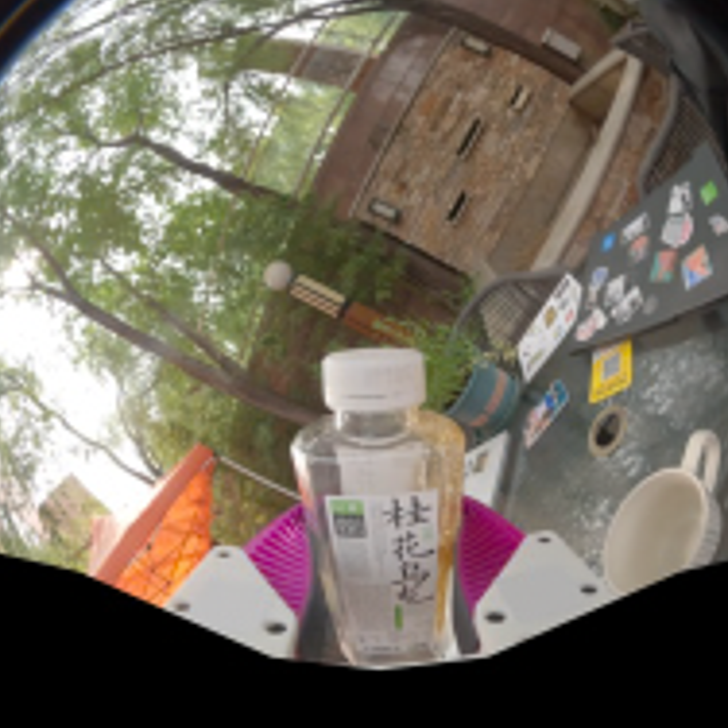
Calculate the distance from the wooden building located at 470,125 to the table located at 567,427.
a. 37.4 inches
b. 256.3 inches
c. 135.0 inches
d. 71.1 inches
c.
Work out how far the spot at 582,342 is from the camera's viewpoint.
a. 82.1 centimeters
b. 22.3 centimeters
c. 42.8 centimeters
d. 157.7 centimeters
c.
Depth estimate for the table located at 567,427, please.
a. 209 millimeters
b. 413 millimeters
b.
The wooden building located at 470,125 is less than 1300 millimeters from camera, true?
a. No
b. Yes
a.
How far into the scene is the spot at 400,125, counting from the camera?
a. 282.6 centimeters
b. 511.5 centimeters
a.
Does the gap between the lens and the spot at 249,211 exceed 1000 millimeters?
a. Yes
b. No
a.
